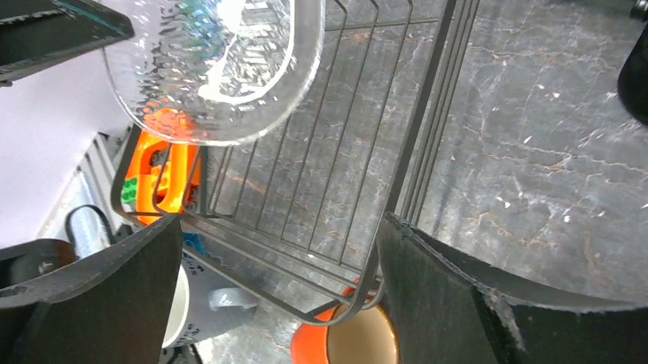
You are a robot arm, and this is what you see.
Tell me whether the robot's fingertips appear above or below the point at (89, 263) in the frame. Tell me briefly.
In the frame, the robot's fingertips are above the point at (89, 263).
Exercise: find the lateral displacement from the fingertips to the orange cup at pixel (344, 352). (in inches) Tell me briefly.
I'd say 1.5 in to the right.
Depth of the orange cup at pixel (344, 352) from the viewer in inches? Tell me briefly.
Close to 9.2 in.
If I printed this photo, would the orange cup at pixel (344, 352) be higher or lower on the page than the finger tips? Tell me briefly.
The orange cup at pixel (344, 352) is lower in the photo.
